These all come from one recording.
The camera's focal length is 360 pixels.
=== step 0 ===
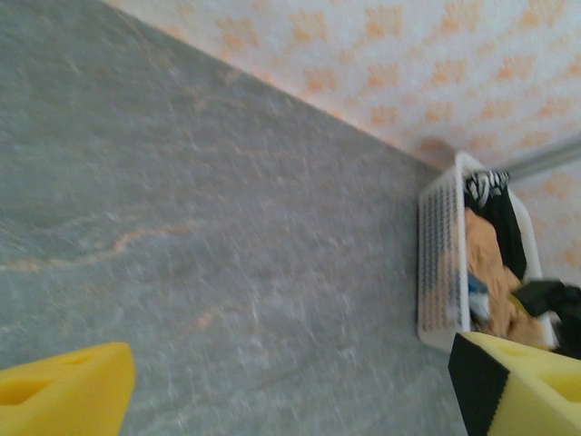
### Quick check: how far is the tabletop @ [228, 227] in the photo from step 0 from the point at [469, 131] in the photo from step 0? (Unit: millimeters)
506 mm

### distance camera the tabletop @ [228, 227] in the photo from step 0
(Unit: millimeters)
417 mm

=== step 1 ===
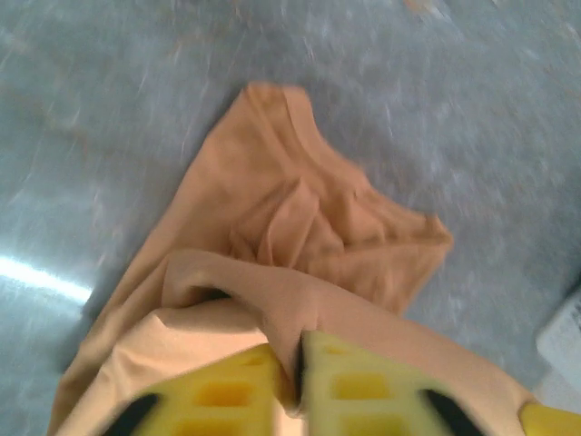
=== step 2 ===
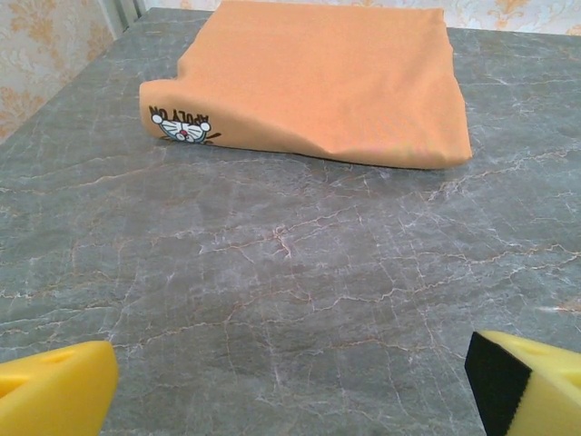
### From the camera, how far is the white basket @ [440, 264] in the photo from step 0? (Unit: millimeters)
543 mm

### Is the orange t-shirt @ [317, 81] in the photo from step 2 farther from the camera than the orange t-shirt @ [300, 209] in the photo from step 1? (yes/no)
Yes

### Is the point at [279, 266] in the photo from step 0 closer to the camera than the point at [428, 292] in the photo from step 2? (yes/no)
No

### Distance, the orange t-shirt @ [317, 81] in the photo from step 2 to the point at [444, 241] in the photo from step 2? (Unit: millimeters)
137 mm

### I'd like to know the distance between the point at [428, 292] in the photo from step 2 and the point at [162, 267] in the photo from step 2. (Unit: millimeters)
140 mm

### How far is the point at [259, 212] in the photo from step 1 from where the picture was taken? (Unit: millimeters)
199 mm

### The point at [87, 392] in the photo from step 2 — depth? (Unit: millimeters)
84 mm

